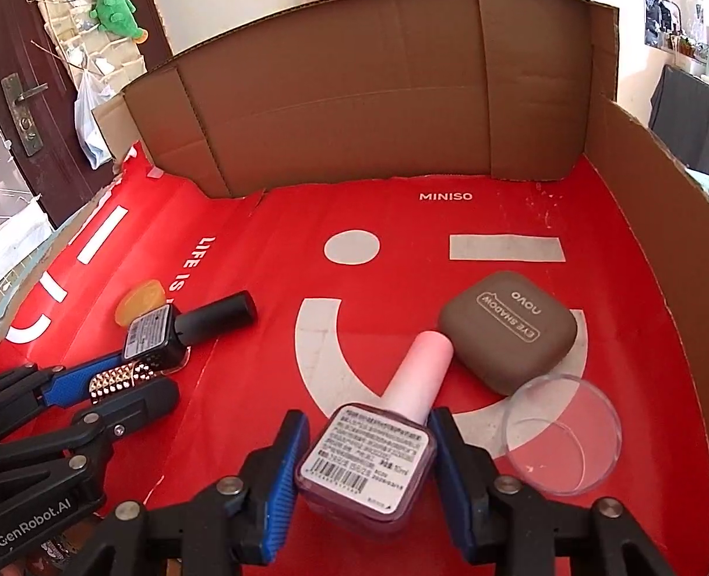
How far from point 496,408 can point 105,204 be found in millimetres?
296

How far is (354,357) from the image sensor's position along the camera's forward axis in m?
0.150

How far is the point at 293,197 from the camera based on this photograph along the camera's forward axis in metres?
0.260

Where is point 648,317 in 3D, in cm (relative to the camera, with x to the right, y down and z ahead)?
(12.3, 0.8, 11.2)

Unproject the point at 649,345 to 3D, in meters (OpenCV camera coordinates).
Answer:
(0.119, 0.019, 0.107)

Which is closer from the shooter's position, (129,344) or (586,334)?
(586,334)

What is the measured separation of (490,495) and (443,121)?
21.3 centimetres

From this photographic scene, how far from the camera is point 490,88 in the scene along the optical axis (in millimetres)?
184

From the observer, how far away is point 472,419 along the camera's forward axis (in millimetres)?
120

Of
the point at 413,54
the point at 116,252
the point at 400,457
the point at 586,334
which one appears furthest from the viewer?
the point at 116,252

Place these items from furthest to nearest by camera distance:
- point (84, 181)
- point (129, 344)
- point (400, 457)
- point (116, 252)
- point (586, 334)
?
point (84, 181) > point (116, 252) > point (129, 344) > point (586, 334) > point (400, 457)

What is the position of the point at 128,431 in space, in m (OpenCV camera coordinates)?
(-0.094, 0.056, 0.117)

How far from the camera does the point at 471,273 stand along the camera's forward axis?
0.175m

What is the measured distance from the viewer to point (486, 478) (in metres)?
0.073

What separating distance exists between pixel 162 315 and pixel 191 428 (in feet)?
0.205

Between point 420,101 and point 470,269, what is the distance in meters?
0.115

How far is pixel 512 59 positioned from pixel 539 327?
16.1 centimetres

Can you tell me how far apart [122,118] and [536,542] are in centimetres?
35.8

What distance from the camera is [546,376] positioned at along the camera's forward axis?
0.124m

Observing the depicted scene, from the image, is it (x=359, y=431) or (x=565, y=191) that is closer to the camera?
(x=359, y=431)

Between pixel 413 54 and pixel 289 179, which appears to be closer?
pixel 413 54

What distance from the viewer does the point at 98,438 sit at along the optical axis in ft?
0.320

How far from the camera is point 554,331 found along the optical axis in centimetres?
11.9
